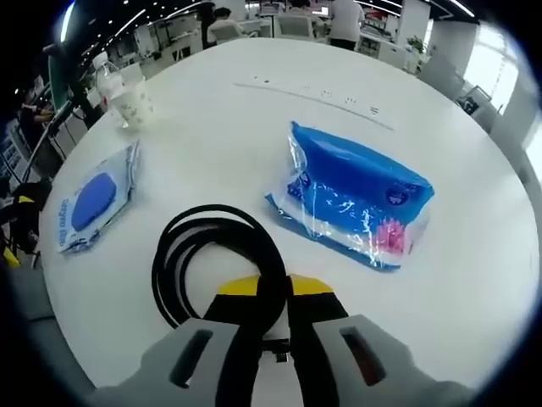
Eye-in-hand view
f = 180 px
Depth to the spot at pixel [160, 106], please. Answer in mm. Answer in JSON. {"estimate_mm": 270}
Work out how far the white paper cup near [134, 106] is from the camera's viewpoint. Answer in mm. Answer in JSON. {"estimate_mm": 191}
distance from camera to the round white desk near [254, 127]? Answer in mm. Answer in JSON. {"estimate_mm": 208}
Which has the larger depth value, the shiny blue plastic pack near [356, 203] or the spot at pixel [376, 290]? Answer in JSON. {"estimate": "shiny blue plastic pack near [356, 203]"}
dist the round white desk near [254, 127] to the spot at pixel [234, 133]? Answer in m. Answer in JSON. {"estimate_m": 0.026}
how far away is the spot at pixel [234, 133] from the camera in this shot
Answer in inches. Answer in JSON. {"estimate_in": 8.0}
